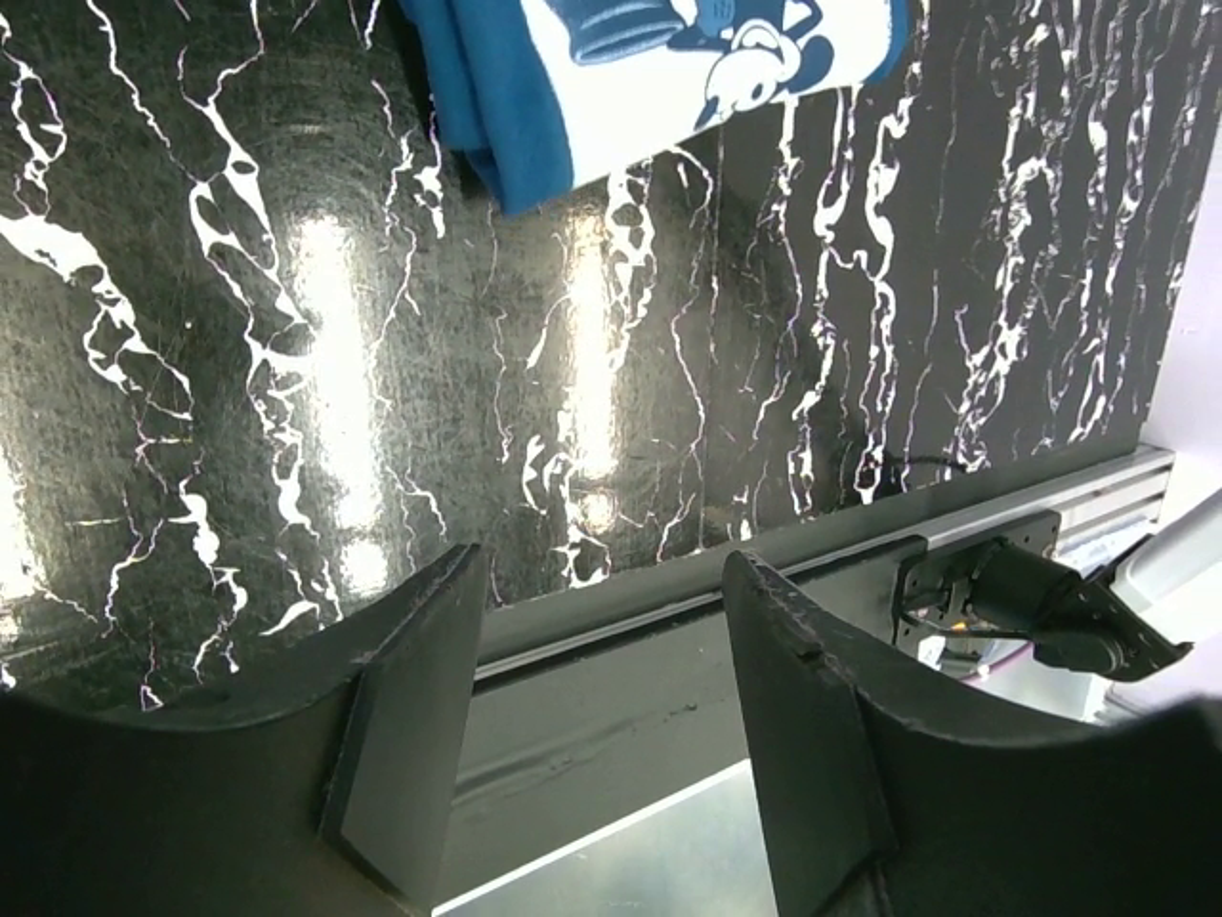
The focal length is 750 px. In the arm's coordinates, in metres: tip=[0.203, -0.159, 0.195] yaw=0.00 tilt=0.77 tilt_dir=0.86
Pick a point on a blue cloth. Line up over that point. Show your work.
Blue cloth: at (558, 94)
Where the gripper would land: (360, 391)
Error right in the picture ≈ 0.068 m
Error up in the picture ≈ 0.109 m
Picture right, in the arm's axes = (cos(yaw), sin(yaw)) = (cos(0.00), sin(0.00)) = (1.000, 0.000)
Picture up, in the arm's axes = (-sin(yaw), cos(yaw)) = (0.000, 1.000)
Move = error right × picture right + error up × picture up = 0.068 × (1.000, 0.000) + 0.109 × (0.000, 1.000) = (0.068, 0.109) m
Goal = tip + move = (0.203, -0.159) + (0.068, 0.109) = (0.271, -0.050) m
Distance to move = √(0.068² + 0.109²) = 0.128 m
Lined up before the move (within 0.02 m)? 0.128 ≥ 0.02, so no
